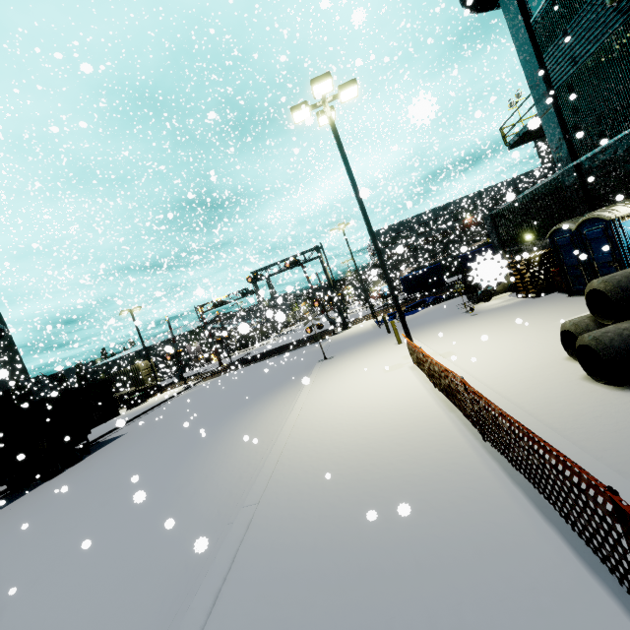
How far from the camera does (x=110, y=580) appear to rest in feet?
18.2

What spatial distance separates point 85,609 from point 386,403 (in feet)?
22.6

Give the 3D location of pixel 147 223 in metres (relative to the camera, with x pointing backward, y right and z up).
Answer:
(-15.23, -8.11, 4.40)

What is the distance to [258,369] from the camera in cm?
2744

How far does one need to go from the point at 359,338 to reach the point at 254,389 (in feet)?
26.4

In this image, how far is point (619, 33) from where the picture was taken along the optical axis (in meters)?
9.75

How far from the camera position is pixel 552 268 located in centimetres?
1481

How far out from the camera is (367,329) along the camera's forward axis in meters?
25.5

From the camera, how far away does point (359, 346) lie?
1884cm

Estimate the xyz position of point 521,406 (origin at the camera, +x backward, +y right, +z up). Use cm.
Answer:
(-609, 398, -176)

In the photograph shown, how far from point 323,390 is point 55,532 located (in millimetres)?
8619

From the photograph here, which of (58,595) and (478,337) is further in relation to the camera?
(478,337)

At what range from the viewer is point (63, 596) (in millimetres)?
5590

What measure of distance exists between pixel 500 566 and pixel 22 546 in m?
11.5

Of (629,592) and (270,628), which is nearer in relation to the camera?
(629,592)

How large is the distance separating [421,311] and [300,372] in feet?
40.1

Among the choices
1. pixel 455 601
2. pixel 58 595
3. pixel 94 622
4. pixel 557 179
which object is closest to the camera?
pixel 455 601

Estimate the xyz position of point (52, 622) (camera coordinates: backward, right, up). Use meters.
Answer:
(-5.00, -4.16, -4.88)

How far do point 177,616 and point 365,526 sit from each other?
2715mm

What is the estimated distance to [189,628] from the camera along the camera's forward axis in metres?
3.59

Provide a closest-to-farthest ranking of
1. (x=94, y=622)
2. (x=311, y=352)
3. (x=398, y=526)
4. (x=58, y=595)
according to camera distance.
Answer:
(x=398, y=526), (x=94, y=622), (x=58, y=595), (x=311, y=352)

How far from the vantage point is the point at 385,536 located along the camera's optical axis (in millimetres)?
3924
